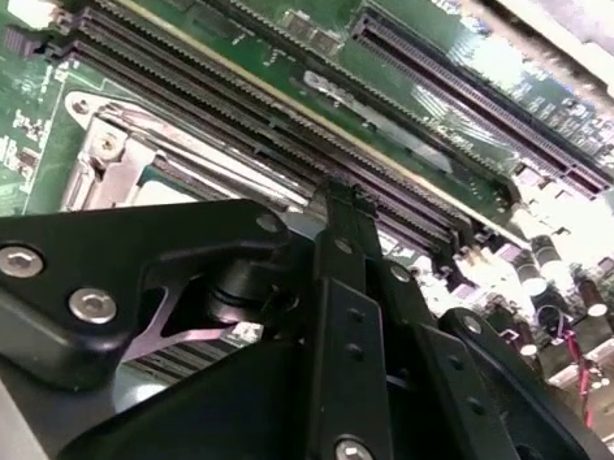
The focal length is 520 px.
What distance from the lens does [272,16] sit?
0.141 m

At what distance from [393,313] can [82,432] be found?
6.3 centimetres

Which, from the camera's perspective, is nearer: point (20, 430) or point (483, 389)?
point (20, 430)

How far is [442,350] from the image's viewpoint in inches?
3.65

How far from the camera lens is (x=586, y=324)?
0.194 metres

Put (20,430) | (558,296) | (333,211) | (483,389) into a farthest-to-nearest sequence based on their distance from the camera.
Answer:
(558,296) > (333,211) > (483,389) > (20,430)

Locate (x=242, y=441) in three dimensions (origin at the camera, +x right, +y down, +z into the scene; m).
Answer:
(-0.008, 0.027, 0.066)

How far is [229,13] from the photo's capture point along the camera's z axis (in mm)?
135

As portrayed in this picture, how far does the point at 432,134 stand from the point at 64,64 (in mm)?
112

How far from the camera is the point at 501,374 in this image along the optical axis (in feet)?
0.342

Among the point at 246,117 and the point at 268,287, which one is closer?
the point at 268,287

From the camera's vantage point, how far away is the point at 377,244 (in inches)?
5.13

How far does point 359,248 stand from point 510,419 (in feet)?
0.155

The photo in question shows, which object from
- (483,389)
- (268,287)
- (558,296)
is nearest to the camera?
(483,389)

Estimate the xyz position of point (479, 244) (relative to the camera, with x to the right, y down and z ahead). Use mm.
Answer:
(55, 5, 167)

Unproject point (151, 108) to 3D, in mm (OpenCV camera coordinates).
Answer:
(-48, -37, 158)

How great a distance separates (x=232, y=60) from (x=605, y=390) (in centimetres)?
17.8

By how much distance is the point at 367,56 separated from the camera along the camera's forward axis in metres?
0.145

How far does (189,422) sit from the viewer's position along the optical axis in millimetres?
65

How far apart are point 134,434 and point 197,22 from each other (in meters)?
0.095

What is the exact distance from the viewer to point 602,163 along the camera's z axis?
0.521 feet

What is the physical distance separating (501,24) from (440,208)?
104 millimetres

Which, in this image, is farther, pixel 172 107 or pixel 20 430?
pixel 172 107
